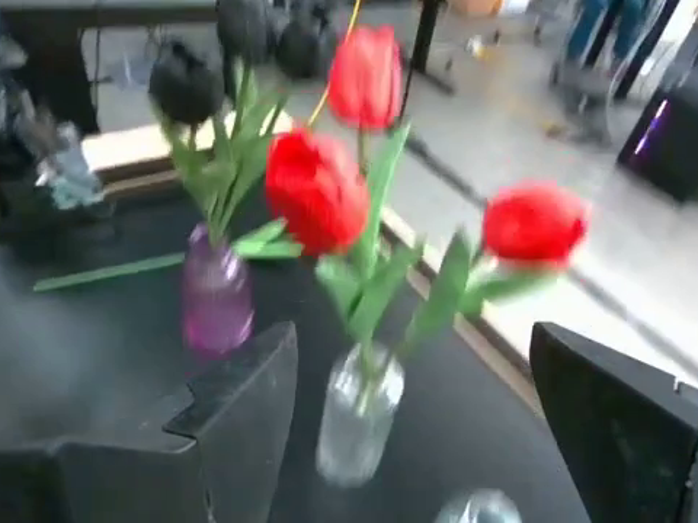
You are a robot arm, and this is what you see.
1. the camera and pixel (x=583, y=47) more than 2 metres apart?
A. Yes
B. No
A
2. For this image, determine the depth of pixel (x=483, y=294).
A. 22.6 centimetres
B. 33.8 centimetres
A
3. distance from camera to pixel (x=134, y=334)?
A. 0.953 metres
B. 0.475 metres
B
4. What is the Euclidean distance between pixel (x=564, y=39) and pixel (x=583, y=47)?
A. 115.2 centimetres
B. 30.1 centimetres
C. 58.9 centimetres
C
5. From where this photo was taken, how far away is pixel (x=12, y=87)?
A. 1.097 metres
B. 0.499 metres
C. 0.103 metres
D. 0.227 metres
B
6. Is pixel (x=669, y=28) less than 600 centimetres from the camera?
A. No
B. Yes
B
